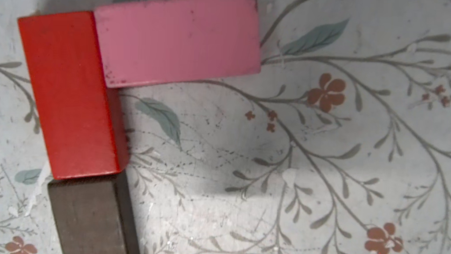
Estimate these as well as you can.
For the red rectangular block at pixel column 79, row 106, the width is 1.1 inches.
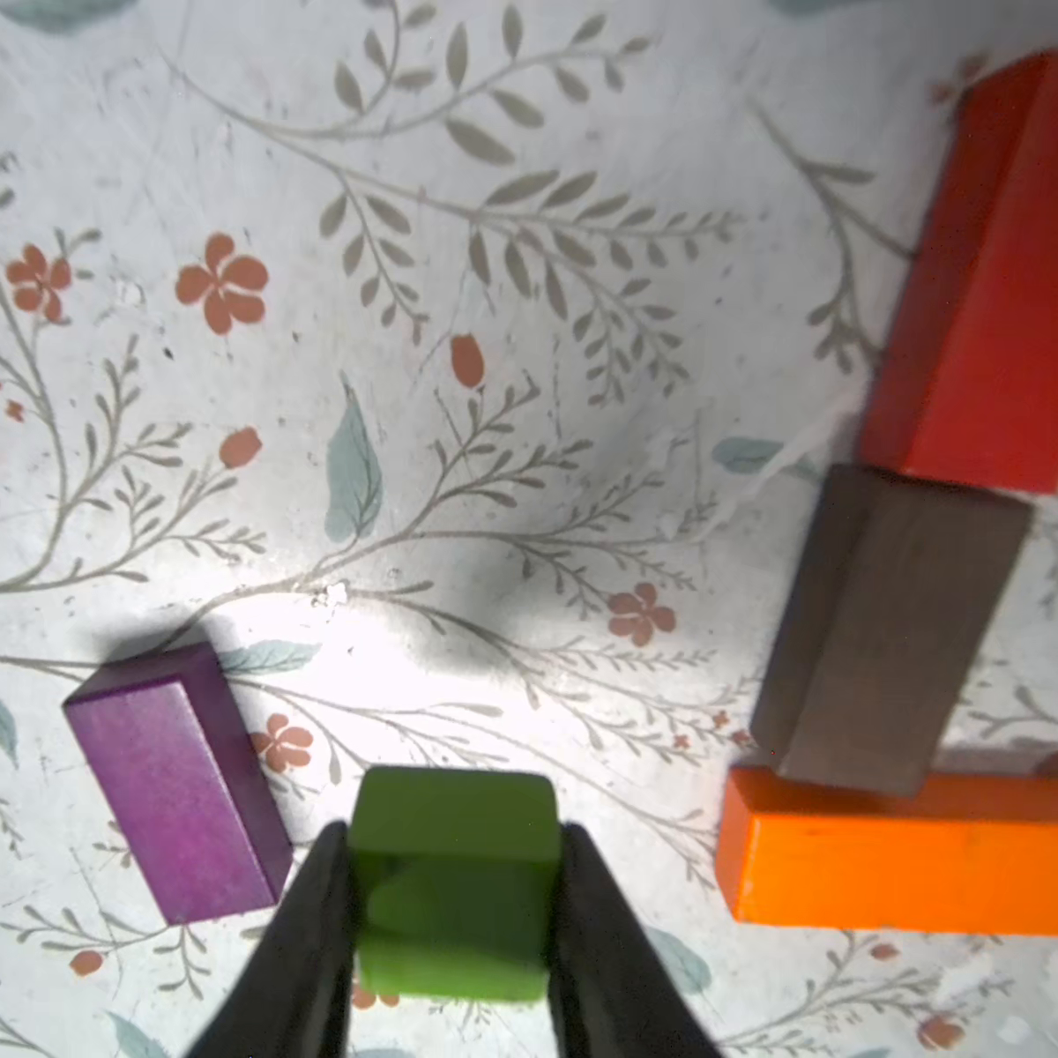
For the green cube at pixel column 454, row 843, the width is 1.1 inches.
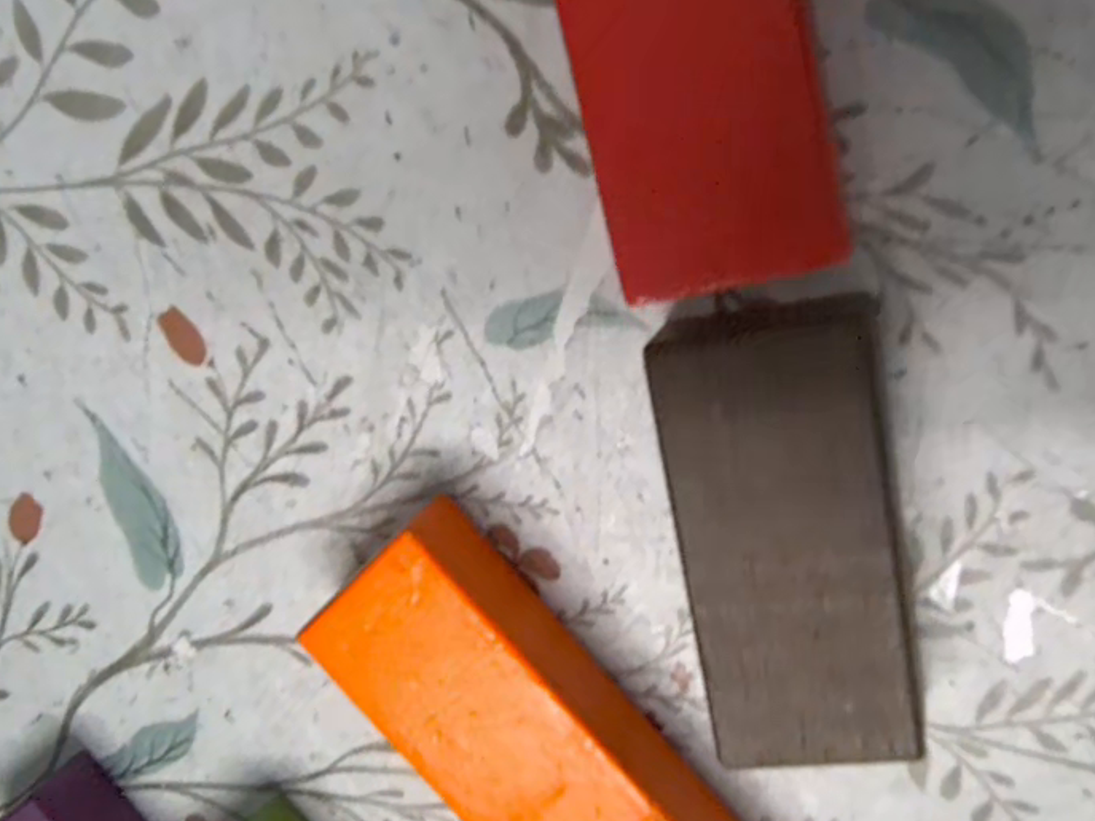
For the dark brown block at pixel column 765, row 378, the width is 1.1 inches.
